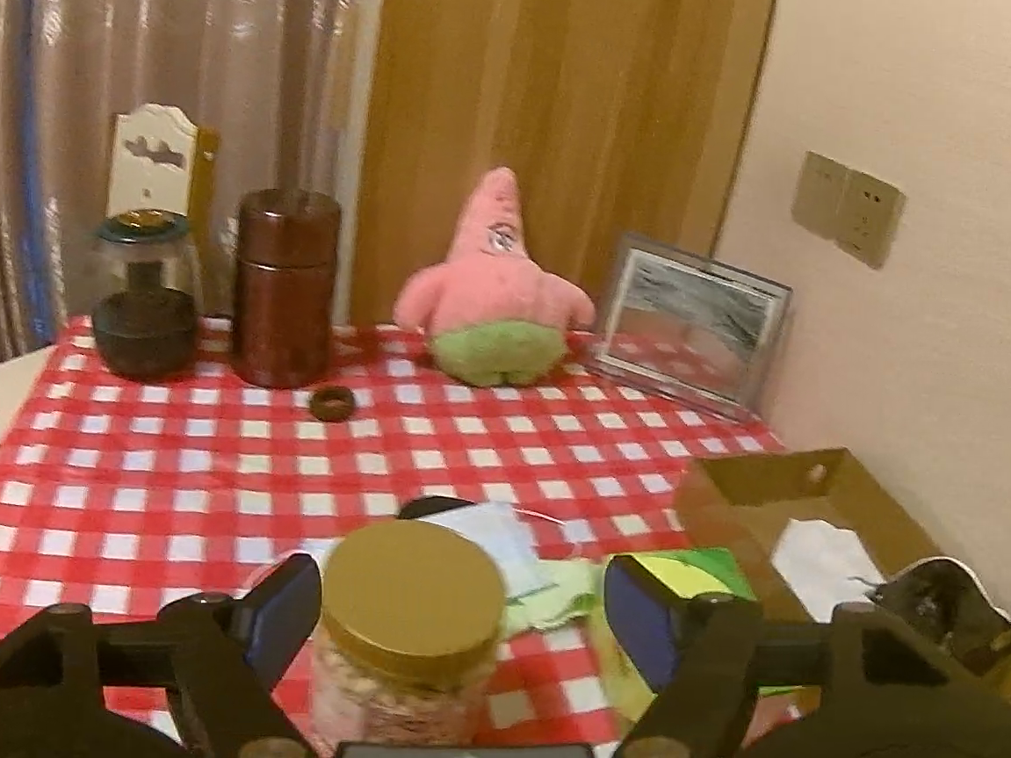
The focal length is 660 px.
- Please tell me whether the gold-lidded jar at x=411, y=598 or the brown canister at x=289, y=230 is farther from the camera.
- the brown canister
- How long is the brown canister at x=289, y=230 physically?
- 0.203m
